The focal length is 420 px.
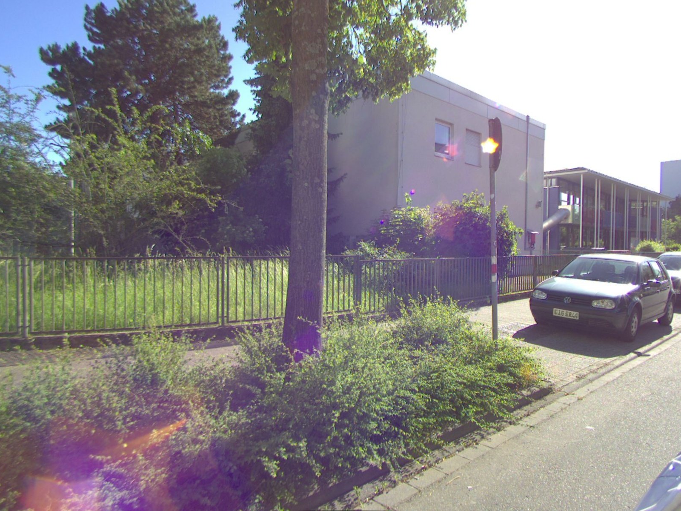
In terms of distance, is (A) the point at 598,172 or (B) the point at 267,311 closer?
(B) the point at 267,311

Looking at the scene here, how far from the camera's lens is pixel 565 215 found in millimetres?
31411

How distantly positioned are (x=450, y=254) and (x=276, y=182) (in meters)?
6.02

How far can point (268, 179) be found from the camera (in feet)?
44.5

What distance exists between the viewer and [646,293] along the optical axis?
7491mm

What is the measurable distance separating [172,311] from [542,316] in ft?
21.4

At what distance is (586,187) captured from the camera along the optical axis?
122ft

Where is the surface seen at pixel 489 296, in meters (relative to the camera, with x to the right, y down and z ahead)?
(3.88, 1.02, 10.93)

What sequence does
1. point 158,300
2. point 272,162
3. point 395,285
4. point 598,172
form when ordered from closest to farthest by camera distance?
point 158,300 < point 395,285 < point 272,162 < point 598,172

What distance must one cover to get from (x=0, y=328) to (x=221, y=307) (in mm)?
2962

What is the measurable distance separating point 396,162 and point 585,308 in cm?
1013

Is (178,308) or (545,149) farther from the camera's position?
(545,149)

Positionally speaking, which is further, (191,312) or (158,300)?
(158,300)

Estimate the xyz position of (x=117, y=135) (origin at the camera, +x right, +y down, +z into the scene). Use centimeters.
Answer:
(-371, -192, 708)

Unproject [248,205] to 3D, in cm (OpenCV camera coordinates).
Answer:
(-305, -160, 1403)

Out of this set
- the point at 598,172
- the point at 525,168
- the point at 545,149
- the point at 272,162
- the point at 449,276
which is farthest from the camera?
the point at 598,172

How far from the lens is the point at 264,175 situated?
563 inches

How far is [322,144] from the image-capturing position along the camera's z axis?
341 centimetres

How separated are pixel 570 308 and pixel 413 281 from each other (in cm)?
306

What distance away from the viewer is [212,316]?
6849 mm

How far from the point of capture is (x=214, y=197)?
857 cm

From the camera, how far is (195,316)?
6.81m

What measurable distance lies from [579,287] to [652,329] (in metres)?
2.20
